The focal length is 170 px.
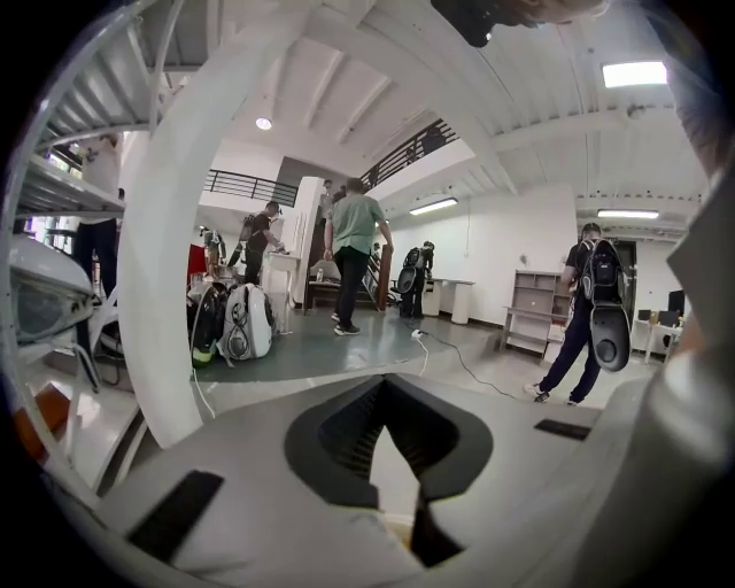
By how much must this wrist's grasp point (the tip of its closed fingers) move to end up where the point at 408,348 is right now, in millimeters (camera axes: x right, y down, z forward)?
(271, 409, 1237)

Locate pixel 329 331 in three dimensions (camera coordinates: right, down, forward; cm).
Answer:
(-39.7, 35.6, 149.5)

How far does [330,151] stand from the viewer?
4.86m

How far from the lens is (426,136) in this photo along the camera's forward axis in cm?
238.9

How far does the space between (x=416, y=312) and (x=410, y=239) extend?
6.982 ft

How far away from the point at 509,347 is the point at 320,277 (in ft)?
9.20

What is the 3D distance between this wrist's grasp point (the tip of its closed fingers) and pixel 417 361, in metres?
1.19

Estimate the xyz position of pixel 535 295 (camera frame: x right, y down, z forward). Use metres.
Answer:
(2.219, 0.060, 1.864)

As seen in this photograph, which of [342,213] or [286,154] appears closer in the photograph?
[342,213]

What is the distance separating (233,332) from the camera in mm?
718

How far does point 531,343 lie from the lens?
1.85m

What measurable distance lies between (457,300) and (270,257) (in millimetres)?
2802

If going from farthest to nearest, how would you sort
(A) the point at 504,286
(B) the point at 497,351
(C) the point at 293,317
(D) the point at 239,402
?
(A) the point at 504,286 > (B) the point at 497,351 > (C) the point at 293,317 > (D) the point at 239,402

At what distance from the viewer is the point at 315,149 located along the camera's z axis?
463.4 centimetres

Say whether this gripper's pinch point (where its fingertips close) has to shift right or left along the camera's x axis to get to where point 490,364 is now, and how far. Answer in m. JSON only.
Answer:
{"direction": "right", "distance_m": 1.288}

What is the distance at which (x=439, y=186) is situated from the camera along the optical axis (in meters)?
2.55

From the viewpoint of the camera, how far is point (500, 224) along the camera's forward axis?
2341 millimetres

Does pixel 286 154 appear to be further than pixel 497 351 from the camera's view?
Yes

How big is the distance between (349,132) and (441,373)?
6.45 metres

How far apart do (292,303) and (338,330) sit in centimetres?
109.2

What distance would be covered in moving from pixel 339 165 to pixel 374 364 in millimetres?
6501

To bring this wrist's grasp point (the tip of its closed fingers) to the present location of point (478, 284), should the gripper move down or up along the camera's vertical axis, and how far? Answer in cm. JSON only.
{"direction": "up", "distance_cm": 17.4}

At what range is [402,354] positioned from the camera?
3.976 ft

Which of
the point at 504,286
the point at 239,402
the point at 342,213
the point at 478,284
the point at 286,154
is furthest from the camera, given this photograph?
the point at 286,154

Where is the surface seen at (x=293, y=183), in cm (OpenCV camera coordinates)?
(-254.9, -344.9, 470.1)

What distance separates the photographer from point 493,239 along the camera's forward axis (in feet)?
8.03

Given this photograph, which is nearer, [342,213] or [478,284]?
[342,213]
